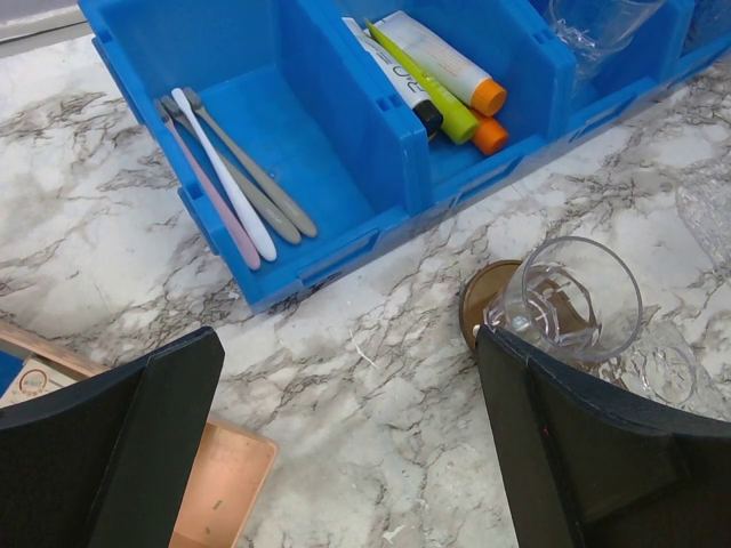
Q1. Which has the larger distance to the camera, point x=296, y=416 or point x=274, y=110?
A1. point x=274, y=110

Q2. the depth at point x=336, y=297? Answer in inches. Digits only.
A2. 15.1

Q3. Point x=305, y=246 — depth? Answer in inches. Digits only.
A3. 15.3

Q4. Point x=711, y=226 or point x=274, y=522: which one is nearer the camera?
A4. point x=274, y=522

Q5. Is point x=336, y=292 nearer than 12 in to the camera or not?
A5. no

Q6. Estimate, in the real 3D scene, the distance from point x=336, y=297 to point x=305, y=246. Answer in inches. Digits only.
A6. 2.0

